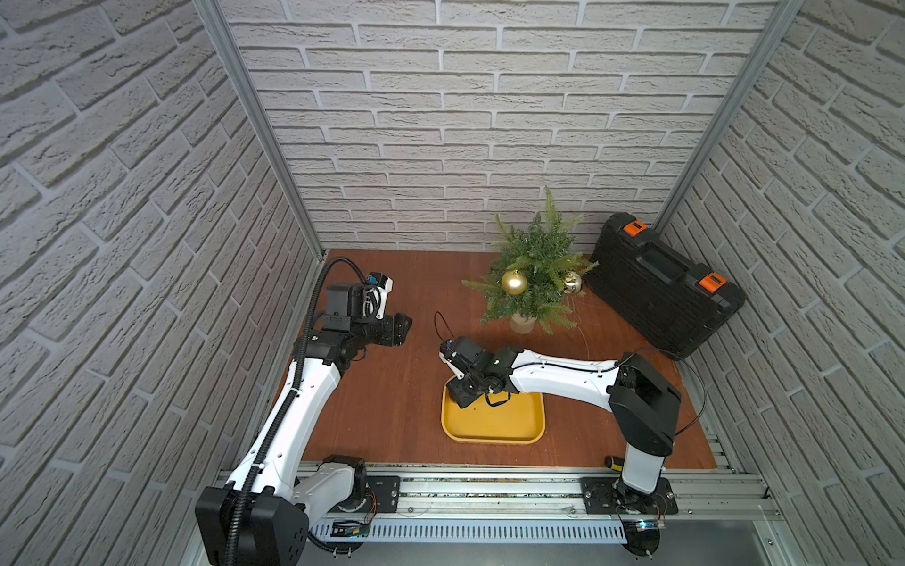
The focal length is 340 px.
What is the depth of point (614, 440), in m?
0.837
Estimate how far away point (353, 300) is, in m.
0.599
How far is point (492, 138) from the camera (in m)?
0.950
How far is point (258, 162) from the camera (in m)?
0.913
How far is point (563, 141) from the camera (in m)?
0.957
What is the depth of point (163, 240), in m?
0.615
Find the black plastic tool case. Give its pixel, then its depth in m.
(674, 303), 0.863 m
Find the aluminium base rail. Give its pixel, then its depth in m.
(387, 495), 0.751 m
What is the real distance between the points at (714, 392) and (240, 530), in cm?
107.2
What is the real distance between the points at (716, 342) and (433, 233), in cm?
90.3
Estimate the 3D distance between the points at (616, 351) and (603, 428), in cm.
23.7
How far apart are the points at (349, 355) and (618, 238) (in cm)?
74.4
